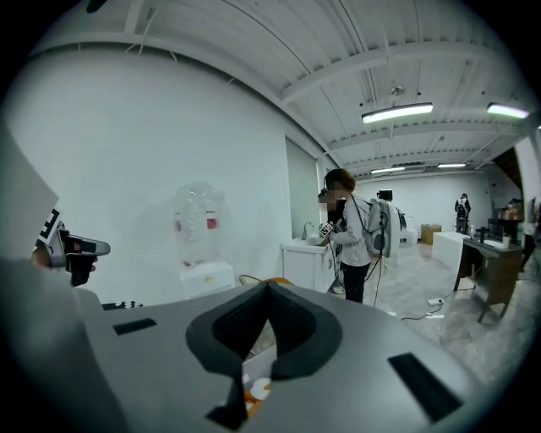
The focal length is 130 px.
depth margin the surface at (305, 139) over the surface at (231, 175): 112 cm
depth margin the surface at (284, 187) over the surface at (202, 167): 72 cm
Euclidean the surface at (273, 113)–the surface at (231, 175): 127 cm
depth at the surface at (265, 149): 137 cm
distance from camera to the surface at (273, 113): 151 cm
viewer distance to the surface at (271, 170): 143 cm
the surface at (284, 187) ↔ the surface at (202, 167) distance: 101 cm
